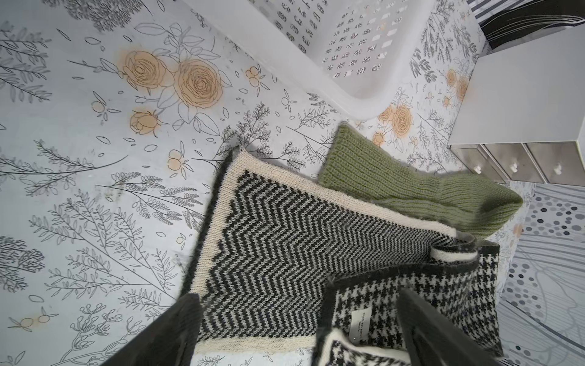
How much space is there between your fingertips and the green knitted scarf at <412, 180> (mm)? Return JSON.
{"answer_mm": 309}

